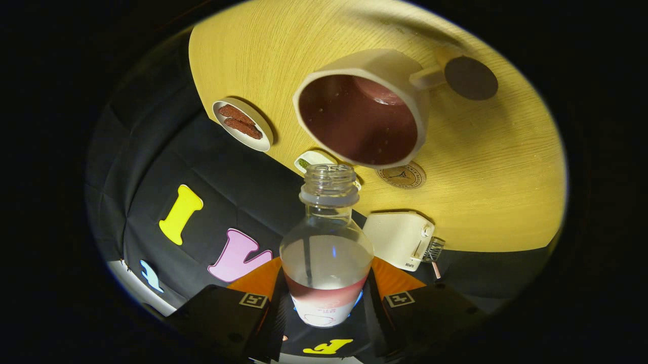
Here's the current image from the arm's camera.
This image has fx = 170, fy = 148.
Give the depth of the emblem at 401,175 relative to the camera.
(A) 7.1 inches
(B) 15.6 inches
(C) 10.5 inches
C
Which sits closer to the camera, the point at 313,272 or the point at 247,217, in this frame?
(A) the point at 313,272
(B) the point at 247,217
A
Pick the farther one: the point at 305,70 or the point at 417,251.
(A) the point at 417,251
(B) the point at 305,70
A
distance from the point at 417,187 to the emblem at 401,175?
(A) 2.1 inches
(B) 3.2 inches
A
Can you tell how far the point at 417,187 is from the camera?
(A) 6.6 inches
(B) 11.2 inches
B
